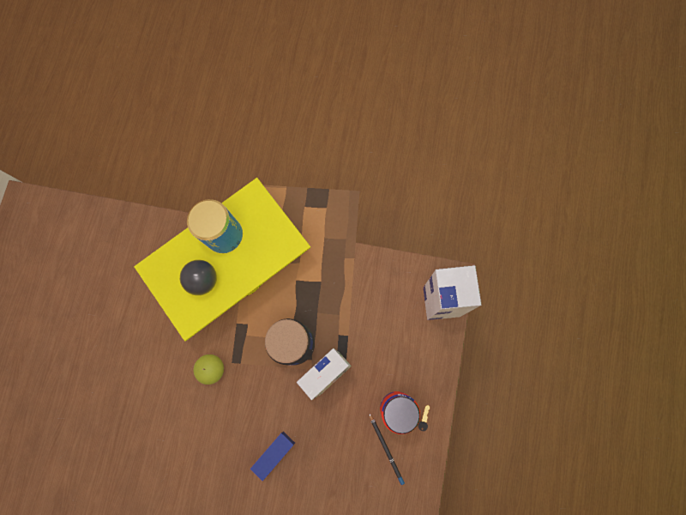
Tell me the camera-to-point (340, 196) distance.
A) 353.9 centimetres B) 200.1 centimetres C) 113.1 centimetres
C) 113.1 centimetres

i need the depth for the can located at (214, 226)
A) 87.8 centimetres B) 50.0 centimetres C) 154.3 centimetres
A) 87.8 centimetres

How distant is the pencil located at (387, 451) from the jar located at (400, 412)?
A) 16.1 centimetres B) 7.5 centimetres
A) 16.1 centimetres

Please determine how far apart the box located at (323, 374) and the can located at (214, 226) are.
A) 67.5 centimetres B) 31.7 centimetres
B) 31.7 centimetres

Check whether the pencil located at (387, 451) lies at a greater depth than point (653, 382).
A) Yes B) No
B) No

